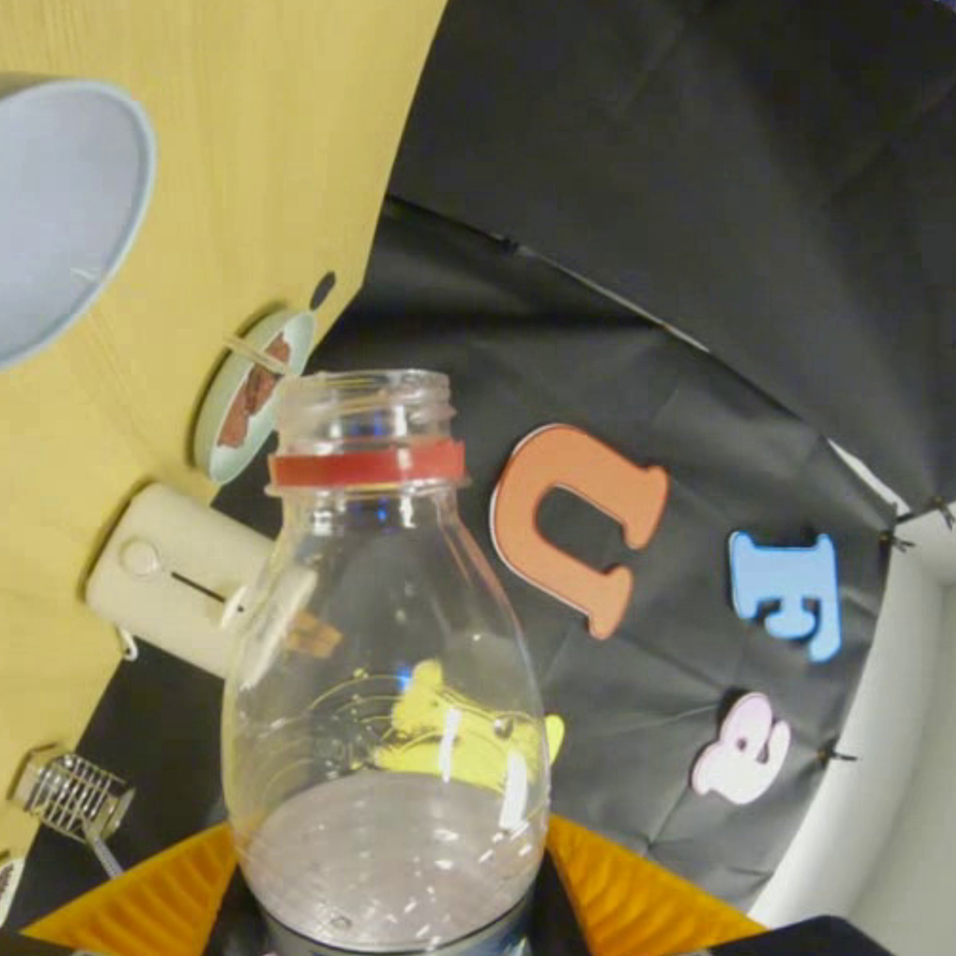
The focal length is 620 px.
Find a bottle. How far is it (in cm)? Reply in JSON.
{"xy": [386, 744], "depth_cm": 9.4}
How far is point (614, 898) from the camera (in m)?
0.10
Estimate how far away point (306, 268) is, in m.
0.63
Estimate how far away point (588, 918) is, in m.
0.09
